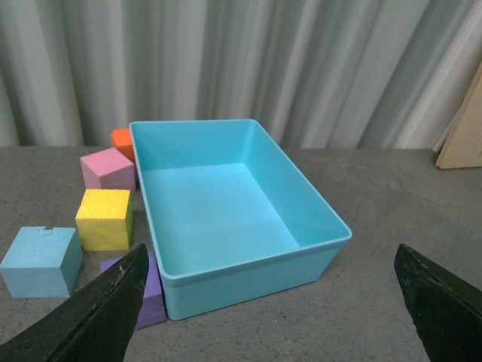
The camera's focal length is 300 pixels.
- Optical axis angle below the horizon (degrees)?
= 34
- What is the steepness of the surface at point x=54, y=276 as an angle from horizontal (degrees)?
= 90
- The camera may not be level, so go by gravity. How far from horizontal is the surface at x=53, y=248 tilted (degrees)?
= 1
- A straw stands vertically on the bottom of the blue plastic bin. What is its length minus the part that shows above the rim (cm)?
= 10.1
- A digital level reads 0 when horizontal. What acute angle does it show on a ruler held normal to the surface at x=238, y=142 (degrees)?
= 3
